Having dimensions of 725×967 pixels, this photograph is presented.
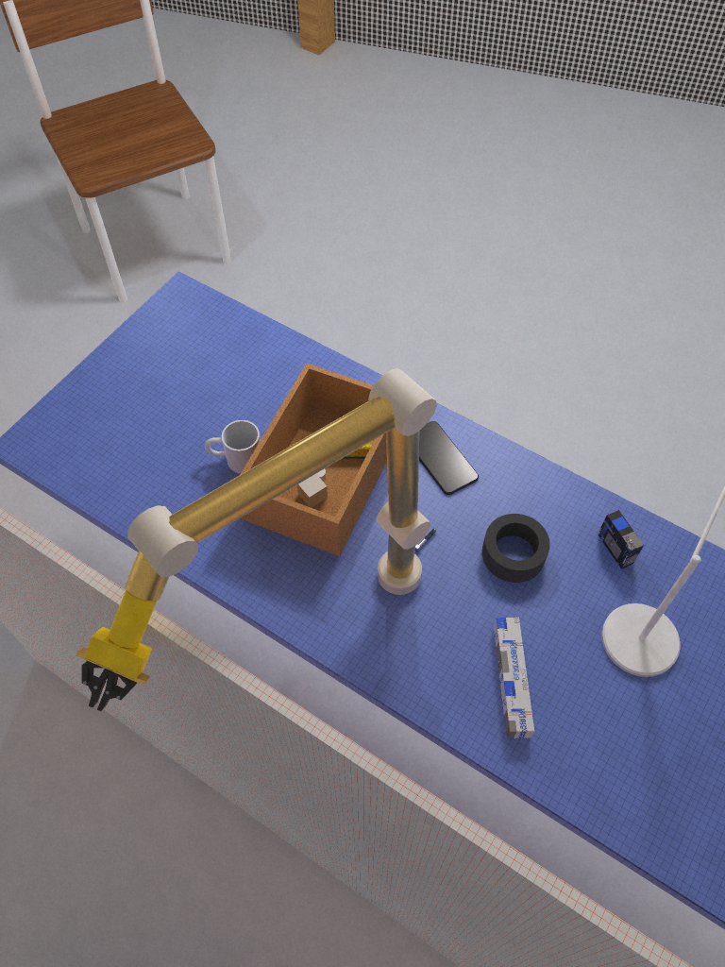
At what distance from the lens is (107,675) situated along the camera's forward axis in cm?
109.2

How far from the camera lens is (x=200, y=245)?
308.8 cm

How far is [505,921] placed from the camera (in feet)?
3.986

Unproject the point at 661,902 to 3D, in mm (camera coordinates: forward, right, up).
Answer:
(1965, 669, -938)

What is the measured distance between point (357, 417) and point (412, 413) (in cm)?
6.9

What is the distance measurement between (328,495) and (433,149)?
2.172 meters

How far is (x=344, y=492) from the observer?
166.4 cm

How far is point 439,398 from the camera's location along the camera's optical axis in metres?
2.725

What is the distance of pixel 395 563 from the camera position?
1488 millimetres

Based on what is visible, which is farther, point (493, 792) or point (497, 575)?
point (493, 792)

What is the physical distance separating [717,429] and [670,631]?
134.9 cm

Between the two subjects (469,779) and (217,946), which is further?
(469,779)

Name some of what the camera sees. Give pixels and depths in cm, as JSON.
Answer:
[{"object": "box", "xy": [620, 539], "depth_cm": 154.1}, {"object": "phone", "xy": [444, 460], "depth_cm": 169.6}]

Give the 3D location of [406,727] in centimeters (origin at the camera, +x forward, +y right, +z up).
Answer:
(217.6, 10.9, -60.5)

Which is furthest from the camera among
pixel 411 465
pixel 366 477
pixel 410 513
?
pixel 366 477

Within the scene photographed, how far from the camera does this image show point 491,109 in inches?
137.75

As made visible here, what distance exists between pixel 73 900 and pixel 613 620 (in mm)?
1366

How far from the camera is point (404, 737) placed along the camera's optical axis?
2.162m
